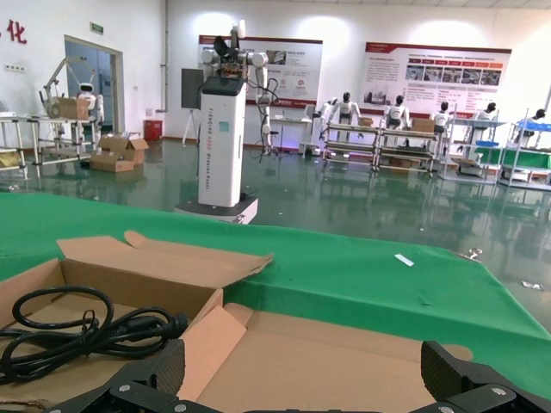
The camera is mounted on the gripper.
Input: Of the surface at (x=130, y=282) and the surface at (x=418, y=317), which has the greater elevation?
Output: The surface at (x=130, y=282)
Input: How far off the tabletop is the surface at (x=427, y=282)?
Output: 0.0cm
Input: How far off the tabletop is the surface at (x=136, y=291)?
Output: 1.9cm
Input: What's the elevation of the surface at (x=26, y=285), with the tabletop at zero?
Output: 3.6cm
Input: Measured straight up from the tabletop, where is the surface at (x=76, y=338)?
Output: 1.8cm
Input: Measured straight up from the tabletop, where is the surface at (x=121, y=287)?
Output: 2.1cm
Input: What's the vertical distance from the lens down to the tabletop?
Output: 26.6cm
